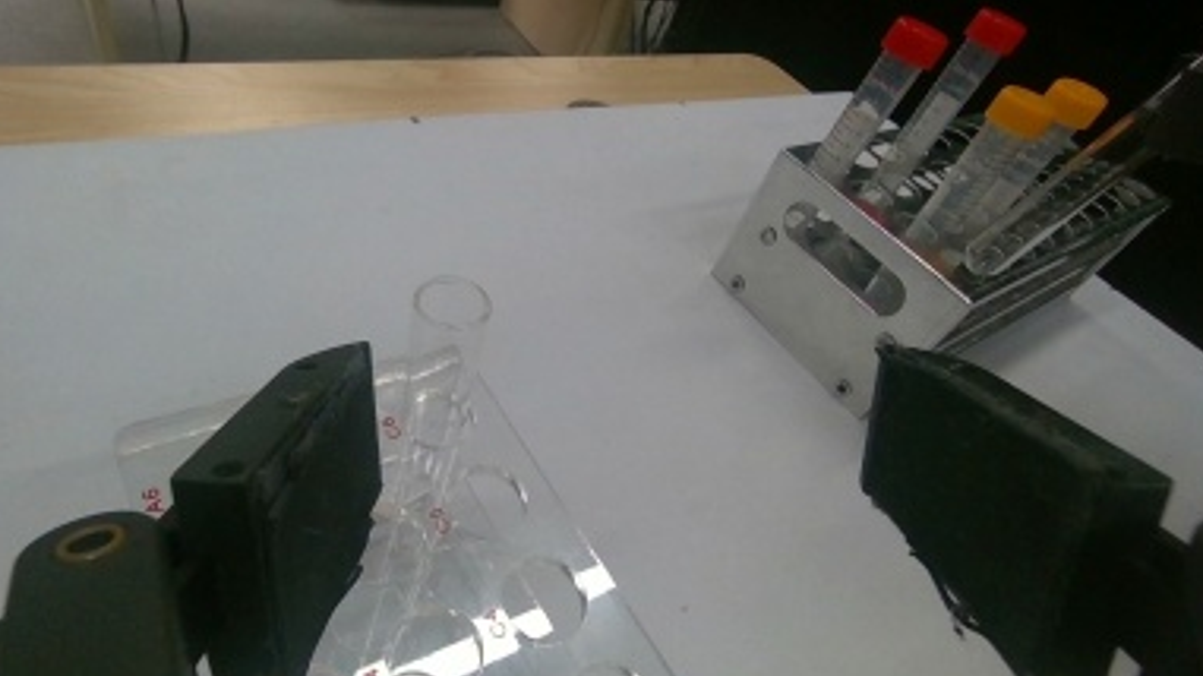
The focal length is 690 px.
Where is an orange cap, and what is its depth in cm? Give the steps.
Position in the image: (1018, 112)
Endpoints: (996, 100), (1047, 125)
Apparent span = sqrt((1047 - 996)^2 + (125 - 100)^2) = 57 px
Actual span ≈ 2.0 cm
Distance = focal length * actual span / apparent span = 690 * 2.0 / 57 = 24.2 cm
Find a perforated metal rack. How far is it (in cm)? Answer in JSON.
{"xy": [844, 289], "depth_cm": 29.1}
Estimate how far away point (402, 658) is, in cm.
12.4
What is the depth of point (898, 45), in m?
0.26
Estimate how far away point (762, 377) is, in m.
0.31
